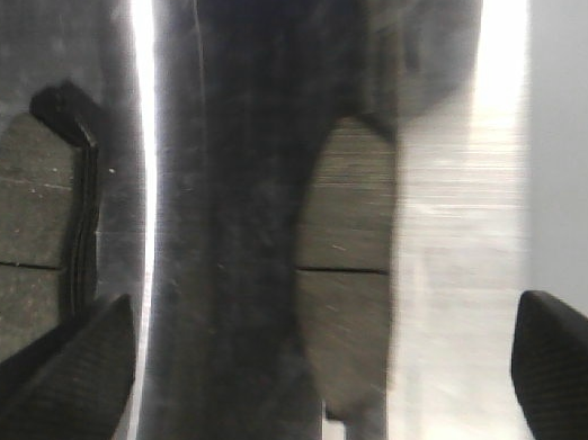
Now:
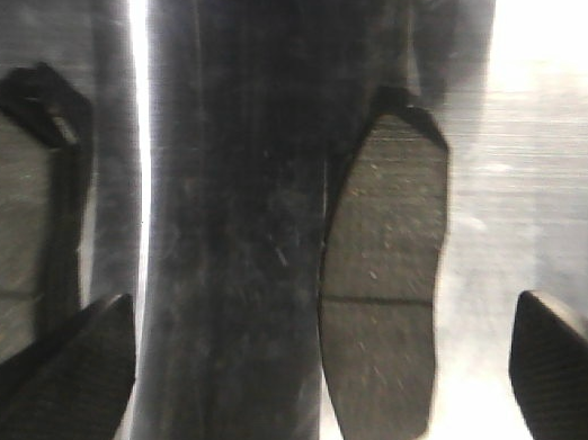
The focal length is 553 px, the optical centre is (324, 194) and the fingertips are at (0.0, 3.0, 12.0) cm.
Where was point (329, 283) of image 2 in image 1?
[302, 255]
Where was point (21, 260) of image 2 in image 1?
[49, 238]
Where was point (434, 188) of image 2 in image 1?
[386, 176]
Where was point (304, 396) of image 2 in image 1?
[286, 357]
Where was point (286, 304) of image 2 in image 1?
[269, 277]
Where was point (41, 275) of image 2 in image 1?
[65, 251]
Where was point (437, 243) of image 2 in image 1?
[390, 221]
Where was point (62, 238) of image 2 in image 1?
[83, 220]
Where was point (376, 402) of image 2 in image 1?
[345, 357]
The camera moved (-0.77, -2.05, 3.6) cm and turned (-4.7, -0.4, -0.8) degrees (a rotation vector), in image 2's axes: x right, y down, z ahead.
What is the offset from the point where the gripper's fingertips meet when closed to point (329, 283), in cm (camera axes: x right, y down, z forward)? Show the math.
Same point in image 1: (302, 255)
Lens distortion: small
Without the rotation = (302, 255) rotated by (4.7, 0.4, 0.8) degrees = (305, 209)
Shift in y = 209 − 283 = -74 px
Pixels from centre = 209 − 194 = 15 px
Depth = (focal length × move down − pixels from centre × move ahead) ÷ shift = (553 × (-2.05) − 15 × 3.6) ÷ (-74) = (-1133.65 − 54) ÷ (-74) = -1187.65 ÷ (-74) = 16.0 cm
Right of the camera = (x − centre x) × depth ÷ focal length = (329 − 324) × 16.0 ÷ 553 = 0.1 cm
Down from the camera = (y − centre y) × depth ÷ focal length = (283 − 194) × 16.0 ÷ 553 = 2.6 cm
From the fingertips = (right, down, depth) − fingertips = (0.1, 2.6, 16.0) − (0.0, 3.0, 12.0) = (0.1, -0.4, 4.0) cm
Is that point where the fingertips would close? no
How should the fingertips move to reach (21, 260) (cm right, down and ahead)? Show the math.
Same point in image 1: (49, 238)
Lens distortion: small
Without the rotation = (49, 238) rotated by (4.7, 0.4, 0.8) degrees = (54, 189)
Shift in y = 189 − 260 = -71 px
Pixels from centre = 189 − 194 = -5 px
Depth = (focal length × move down − pixels from centre × move ahead) ÷ shift = (553 × (-2.05) − (-5) × 3.6) ÷ (-71) = (-1133.65 − (-18)) ÷ (-71) = -1115.65 ÷ (-71) = 15.7 cm
Right of the camera ≈ -8.5 cm
Down from the camera ≈ 1.9 cm
From the fingertips = (right, down, depth) − fingertips = (-8.5, 1.9, 15.7) − (0.0, 3.0, 12.0) = (-8.5, -1.1, 3.7) cm
Is that point where the fingertips would close? no
